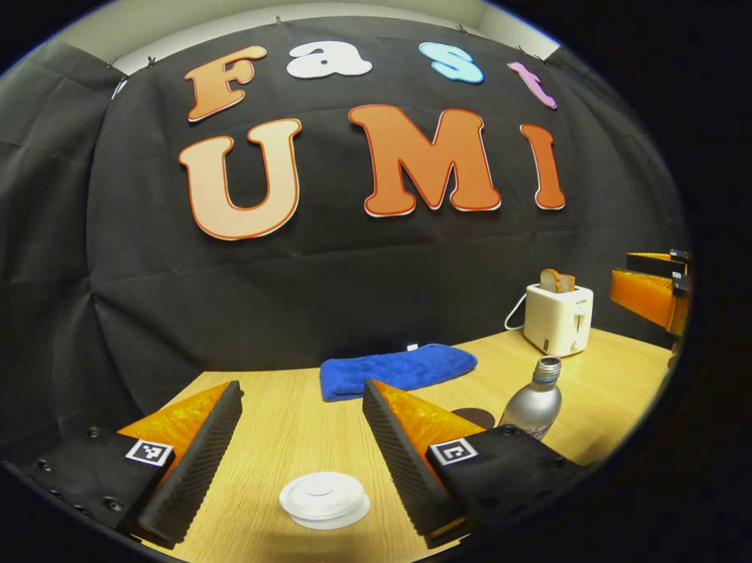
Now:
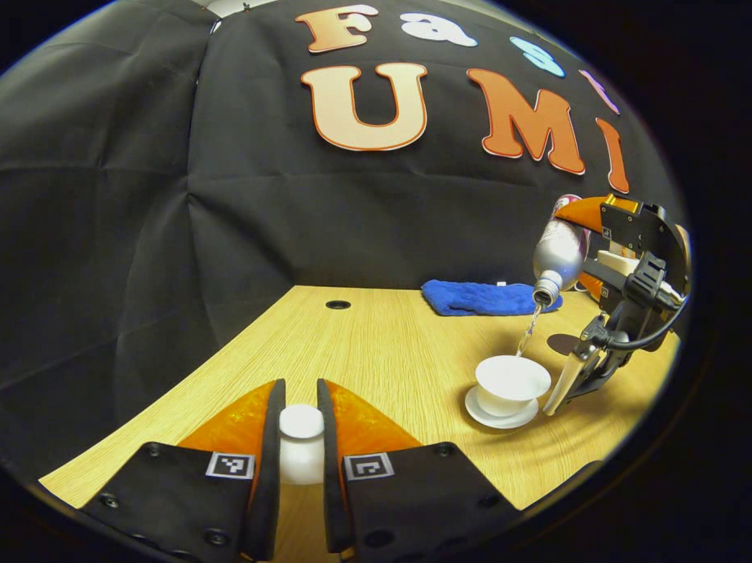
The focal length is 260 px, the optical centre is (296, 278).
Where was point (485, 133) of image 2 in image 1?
[368, 192]
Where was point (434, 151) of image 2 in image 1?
[310, 228]
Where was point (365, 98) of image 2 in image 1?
[238, 175]
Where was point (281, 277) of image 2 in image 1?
[188, 365]
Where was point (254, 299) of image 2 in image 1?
[167, 386]
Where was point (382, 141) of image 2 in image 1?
[255, 226]
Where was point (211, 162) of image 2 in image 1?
[108, 260]
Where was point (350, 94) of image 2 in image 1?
[222, 173]
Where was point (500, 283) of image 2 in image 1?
[410, 346]
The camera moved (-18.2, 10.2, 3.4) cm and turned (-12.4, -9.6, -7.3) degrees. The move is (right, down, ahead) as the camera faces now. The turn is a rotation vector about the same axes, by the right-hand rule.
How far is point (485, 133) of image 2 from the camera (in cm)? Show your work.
In image 1: (368, 192)
Lens distortion: too large to triangulate
Depth: about 42.0 cm
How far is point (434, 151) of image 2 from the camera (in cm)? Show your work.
In image 1: (310, 228)
Lens distortion: too large to triangulate
Depth: about 50.1 cm
